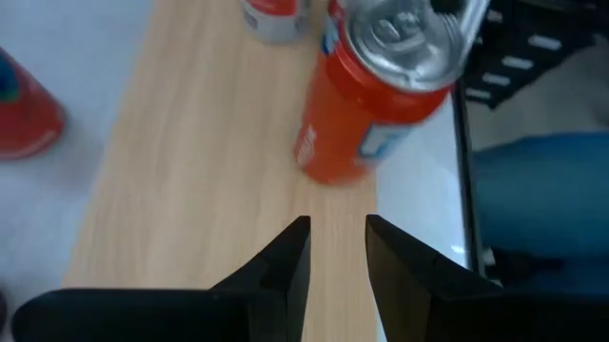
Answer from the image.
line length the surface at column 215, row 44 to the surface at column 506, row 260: 47 cm
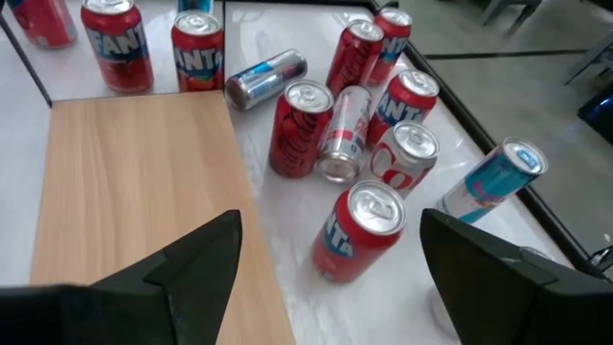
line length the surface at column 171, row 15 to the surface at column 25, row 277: 50 cm
